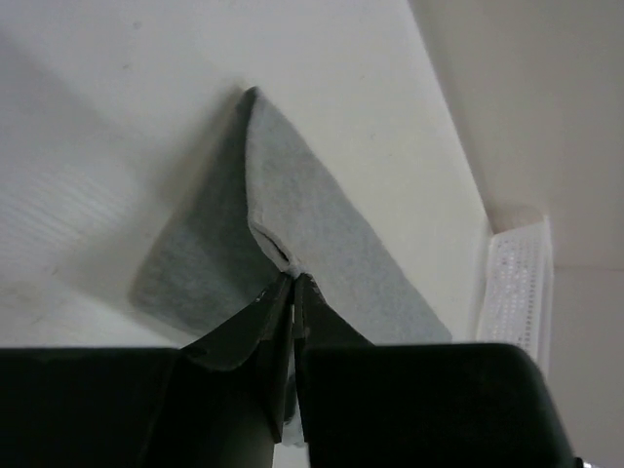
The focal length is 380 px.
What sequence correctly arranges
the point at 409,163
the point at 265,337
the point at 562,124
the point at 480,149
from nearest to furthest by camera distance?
the point at 265,337
the point at 409,163
the point at 562,124
the point at 480,149

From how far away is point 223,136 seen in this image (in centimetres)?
24.2

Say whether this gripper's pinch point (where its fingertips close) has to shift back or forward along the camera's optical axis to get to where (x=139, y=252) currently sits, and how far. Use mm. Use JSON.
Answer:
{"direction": "forward", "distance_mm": 49}

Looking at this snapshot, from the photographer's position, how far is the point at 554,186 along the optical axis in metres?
0.691

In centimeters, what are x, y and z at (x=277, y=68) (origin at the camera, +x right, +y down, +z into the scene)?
(-2.0, -12.7, 28.1)

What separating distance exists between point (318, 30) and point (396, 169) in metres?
0.181

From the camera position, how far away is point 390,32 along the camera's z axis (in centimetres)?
42.8

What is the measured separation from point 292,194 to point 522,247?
0.660 metres

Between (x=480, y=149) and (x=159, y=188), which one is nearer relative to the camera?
(x=159, y=188)

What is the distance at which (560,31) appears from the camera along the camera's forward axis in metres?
0.465

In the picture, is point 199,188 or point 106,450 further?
point 199,188

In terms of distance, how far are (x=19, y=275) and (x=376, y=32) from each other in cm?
39.3

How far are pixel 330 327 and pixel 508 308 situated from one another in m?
0.744

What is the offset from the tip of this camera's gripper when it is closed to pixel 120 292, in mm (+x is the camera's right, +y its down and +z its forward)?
(-88, 10, 41)

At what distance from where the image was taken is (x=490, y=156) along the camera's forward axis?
0.682m

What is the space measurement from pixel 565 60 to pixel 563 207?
334 millimetres

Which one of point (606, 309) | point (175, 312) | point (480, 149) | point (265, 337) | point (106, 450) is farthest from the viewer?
point (606, 309)

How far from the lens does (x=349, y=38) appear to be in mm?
360

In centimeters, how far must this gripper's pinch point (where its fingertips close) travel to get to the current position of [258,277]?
11.2

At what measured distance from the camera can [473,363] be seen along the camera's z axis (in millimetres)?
32

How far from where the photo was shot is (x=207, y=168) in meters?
0.232

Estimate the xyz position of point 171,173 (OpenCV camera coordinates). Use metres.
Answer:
(-0.075, -0.037, 0.213)

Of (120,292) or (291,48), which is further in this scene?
(291,48)

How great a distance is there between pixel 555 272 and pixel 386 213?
0.734m

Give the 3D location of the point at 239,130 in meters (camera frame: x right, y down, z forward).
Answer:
(-0.043, -0.072, 0.251)

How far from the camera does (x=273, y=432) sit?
0.072 metres

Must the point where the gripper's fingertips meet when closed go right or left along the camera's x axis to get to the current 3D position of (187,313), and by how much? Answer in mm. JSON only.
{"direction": "left", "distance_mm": 63}
